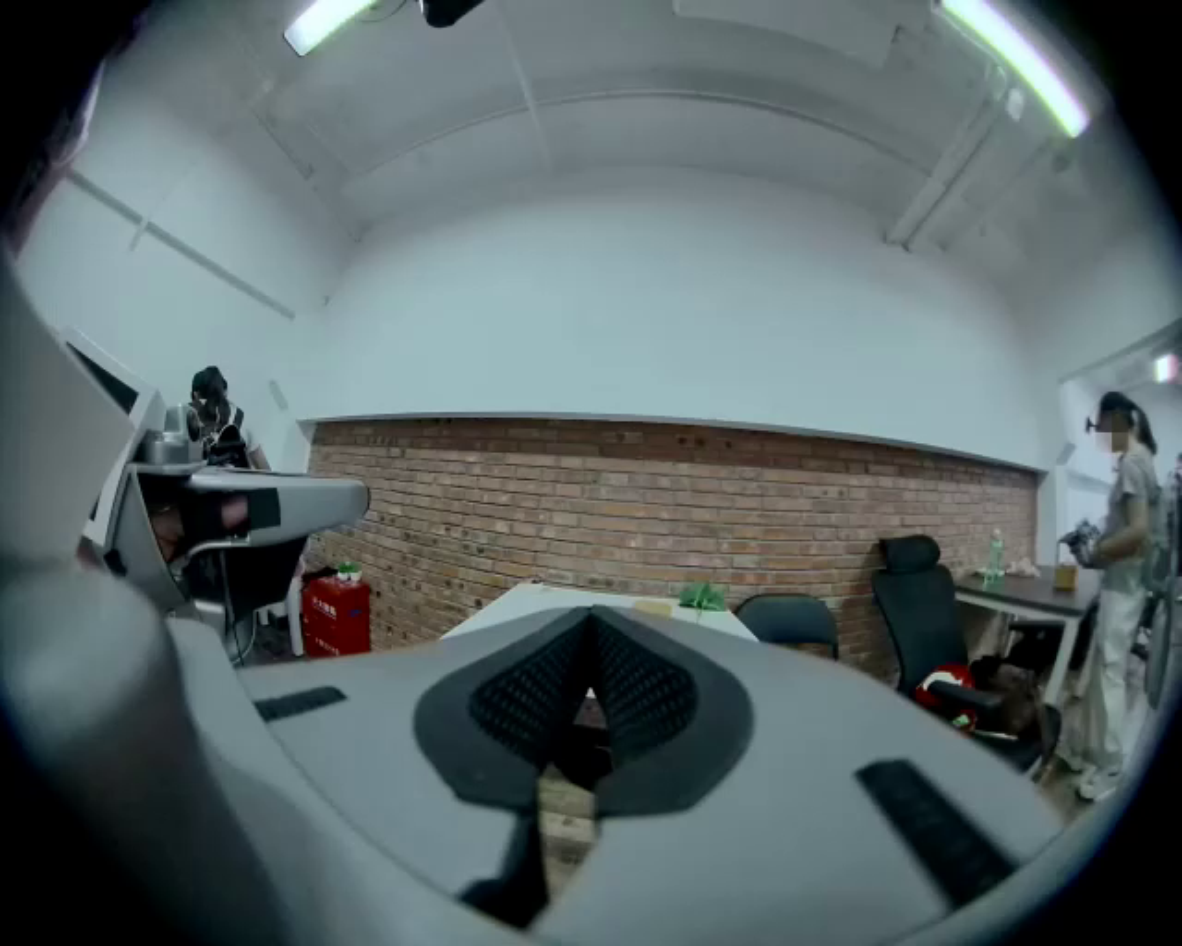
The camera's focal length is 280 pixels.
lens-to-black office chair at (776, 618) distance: 83.0 centimetres
